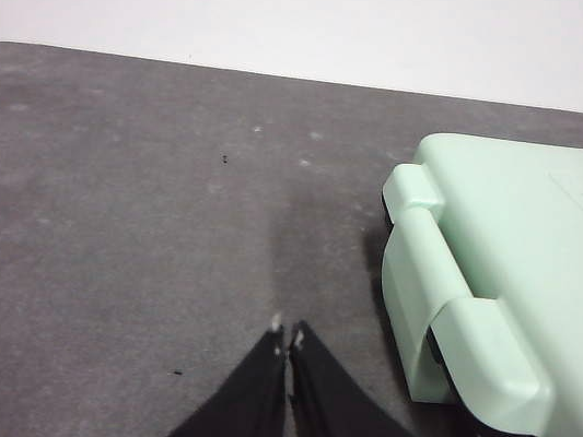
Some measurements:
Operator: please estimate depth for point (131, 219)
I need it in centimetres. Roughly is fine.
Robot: 36 cm
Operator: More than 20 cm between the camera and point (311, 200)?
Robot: Yes
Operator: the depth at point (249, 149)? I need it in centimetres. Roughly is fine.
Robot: 49 cm
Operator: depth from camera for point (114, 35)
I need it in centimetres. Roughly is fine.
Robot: 67 cm
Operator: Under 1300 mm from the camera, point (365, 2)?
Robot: Yes
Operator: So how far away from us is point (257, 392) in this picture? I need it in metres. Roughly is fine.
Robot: 0.09 m
